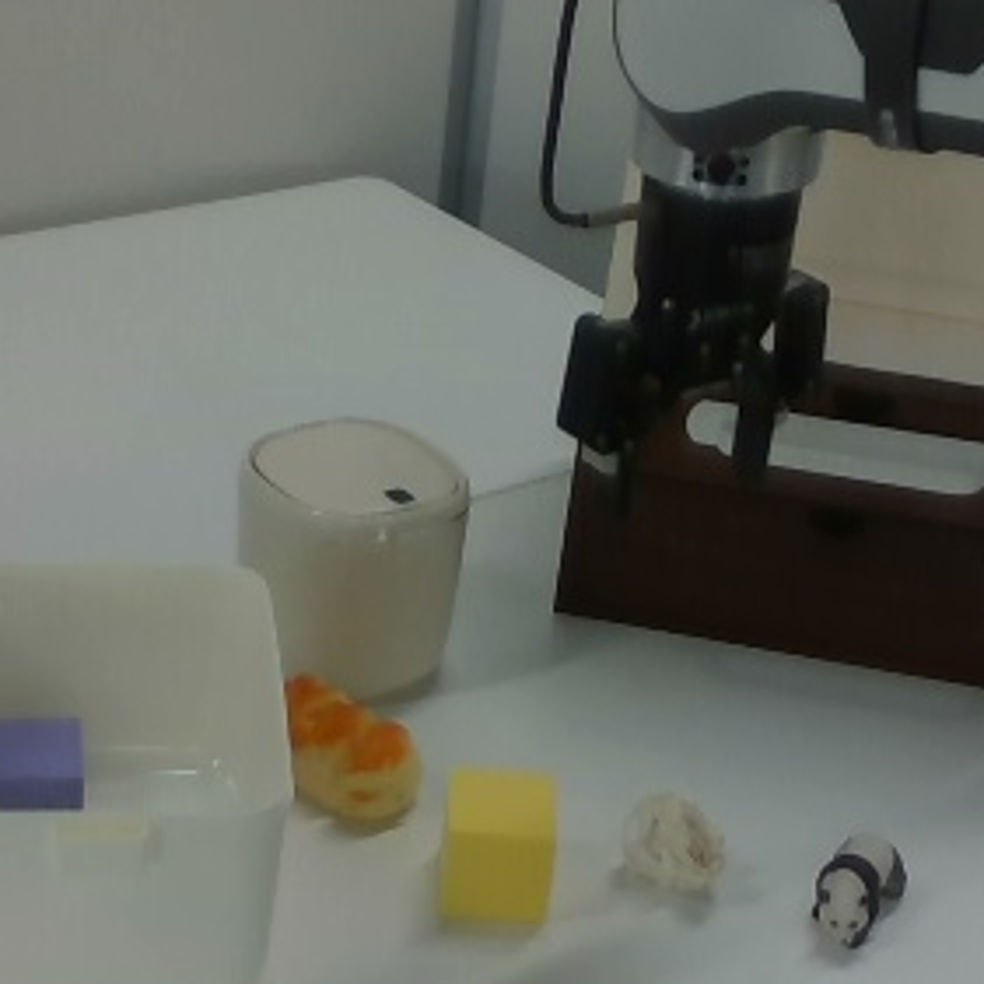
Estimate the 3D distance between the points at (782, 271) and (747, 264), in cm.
2.4
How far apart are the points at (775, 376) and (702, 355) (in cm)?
5.7
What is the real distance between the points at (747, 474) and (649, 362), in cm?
10.4
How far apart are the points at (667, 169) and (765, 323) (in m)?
0.112
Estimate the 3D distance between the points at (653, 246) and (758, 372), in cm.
9.3
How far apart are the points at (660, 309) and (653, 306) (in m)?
0.004
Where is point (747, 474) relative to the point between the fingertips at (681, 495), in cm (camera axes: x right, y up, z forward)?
3.7, 1.3, 2.0
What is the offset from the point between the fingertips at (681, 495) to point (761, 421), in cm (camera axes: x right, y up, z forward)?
4.1, 3.7, 0.0
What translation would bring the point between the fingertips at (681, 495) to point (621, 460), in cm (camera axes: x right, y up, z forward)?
-3.4, 1.2, -4.7
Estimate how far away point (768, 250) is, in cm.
97.4
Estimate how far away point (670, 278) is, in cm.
98.3
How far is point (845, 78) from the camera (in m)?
0.762
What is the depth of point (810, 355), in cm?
106.2
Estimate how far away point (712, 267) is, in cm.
97.3
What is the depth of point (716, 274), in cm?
97.5
